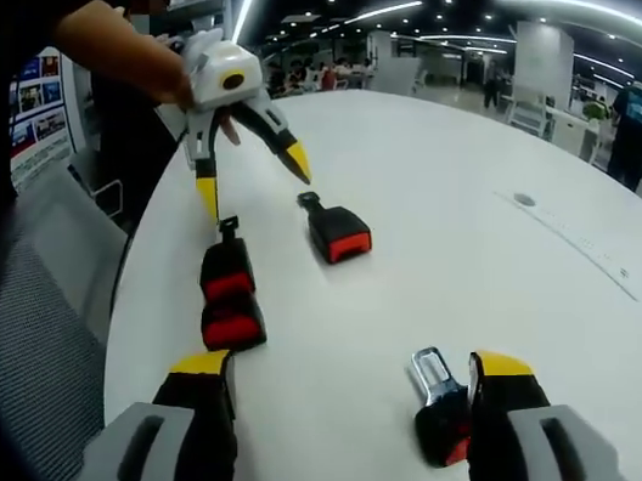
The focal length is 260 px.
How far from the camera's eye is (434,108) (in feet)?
2.916

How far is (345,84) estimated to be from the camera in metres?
3.793

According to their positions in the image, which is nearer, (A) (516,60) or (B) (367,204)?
(B) (367,204)

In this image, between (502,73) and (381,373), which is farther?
(502,73)

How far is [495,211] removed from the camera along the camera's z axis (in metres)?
0.318

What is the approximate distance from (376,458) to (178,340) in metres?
0.190

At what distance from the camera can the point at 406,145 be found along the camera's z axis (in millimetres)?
543

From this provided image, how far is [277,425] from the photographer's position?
0.139 m

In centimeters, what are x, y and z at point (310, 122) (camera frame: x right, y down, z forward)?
(-3.9, -38.9, 78.3)

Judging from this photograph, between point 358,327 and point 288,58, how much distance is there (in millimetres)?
6027

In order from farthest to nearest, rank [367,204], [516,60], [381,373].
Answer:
[516,60], [367,204], [381,373]

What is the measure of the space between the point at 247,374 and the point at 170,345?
8.5cm

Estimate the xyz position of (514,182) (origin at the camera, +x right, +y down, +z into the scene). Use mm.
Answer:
(377, -117, 390)

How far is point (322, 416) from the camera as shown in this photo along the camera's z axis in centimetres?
14.3

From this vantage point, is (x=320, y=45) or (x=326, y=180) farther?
(x=320, y=45)

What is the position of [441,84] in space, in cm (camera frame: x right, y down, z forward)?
(252.4, -340.8, 434.5)

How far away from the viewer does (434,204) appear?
34.1 centimetres

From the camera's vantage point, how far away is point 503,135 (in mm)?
655

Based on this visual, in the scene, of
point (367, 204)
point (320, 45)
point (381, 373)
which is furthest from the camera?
point (320, 45)

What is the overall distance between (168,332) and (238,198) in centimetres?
25.6

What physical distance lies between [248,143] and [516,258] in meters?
0.702

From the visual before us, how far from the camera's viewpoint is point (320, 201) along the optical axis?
0.369 metres

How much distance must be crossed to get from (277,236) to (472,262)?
0.228 metres
